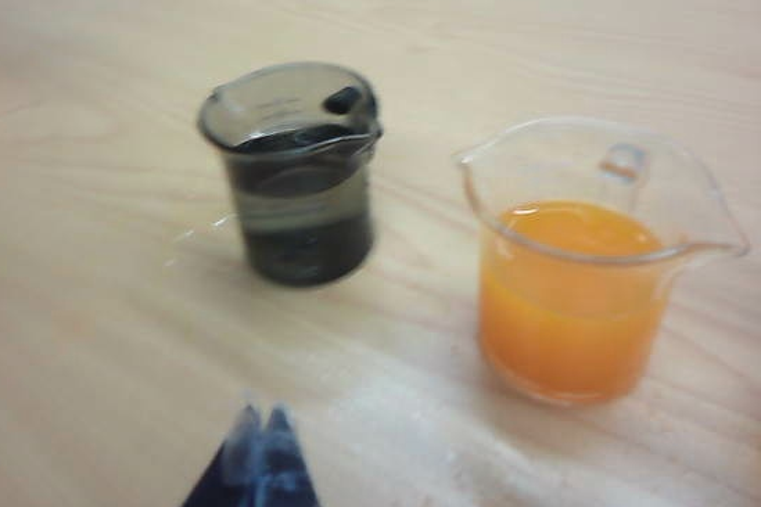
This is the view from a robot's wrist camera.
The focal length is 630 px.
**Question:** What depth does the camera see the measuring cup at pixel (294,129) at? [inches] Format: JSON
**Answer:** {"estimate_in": 9.3}

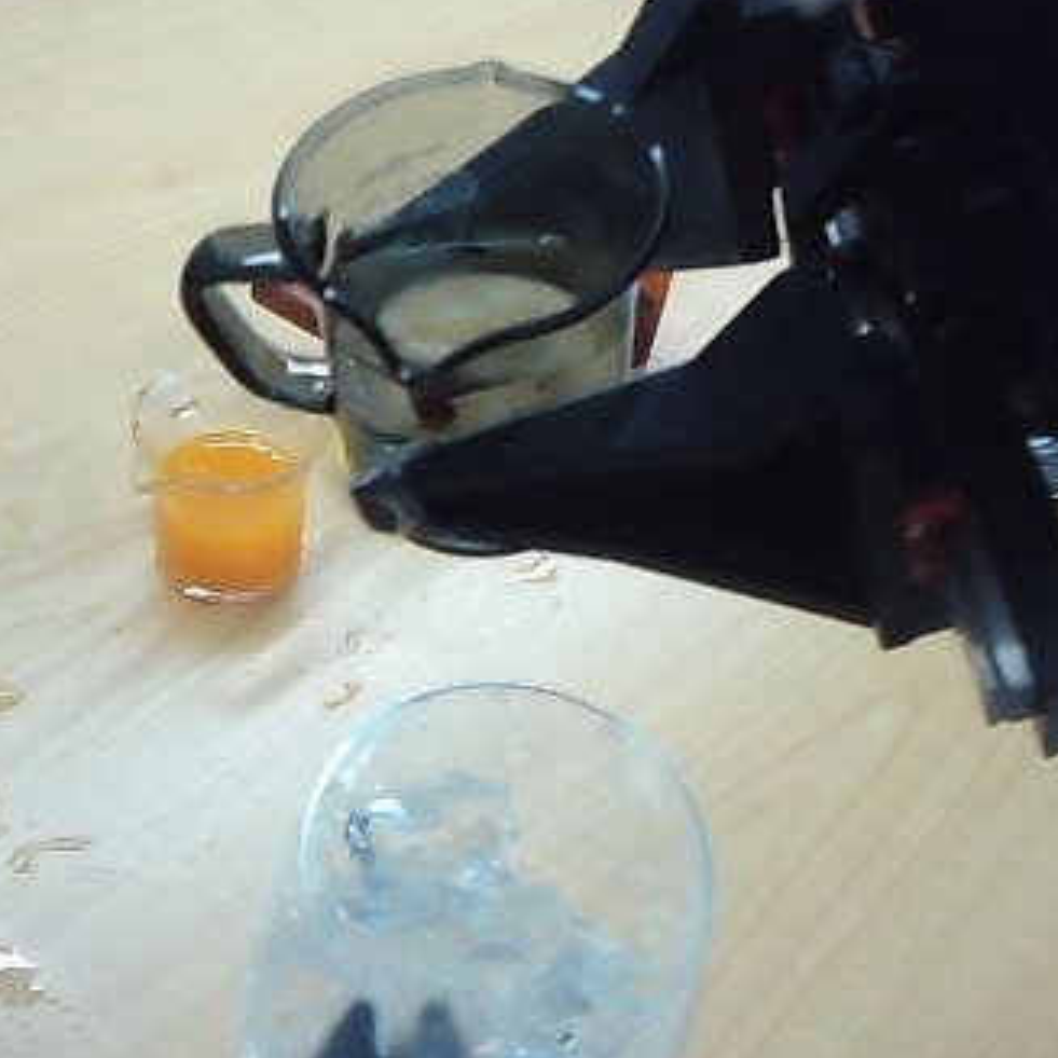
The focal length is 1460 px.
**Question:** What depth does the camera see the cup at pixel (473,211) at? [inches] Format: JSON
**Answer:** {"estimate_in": 9.6}

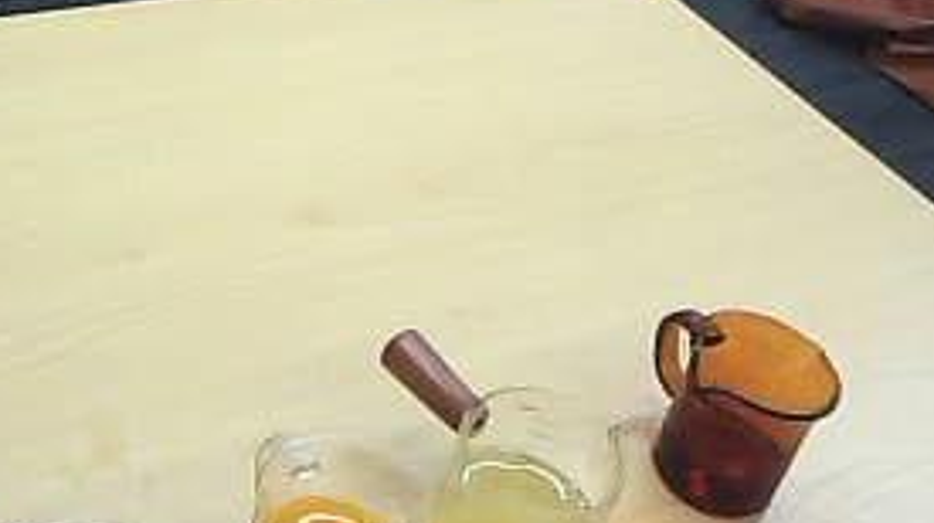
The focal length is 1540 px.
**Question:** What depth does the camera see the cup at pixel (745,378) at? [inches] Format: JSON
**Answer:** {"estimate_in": 24.1}

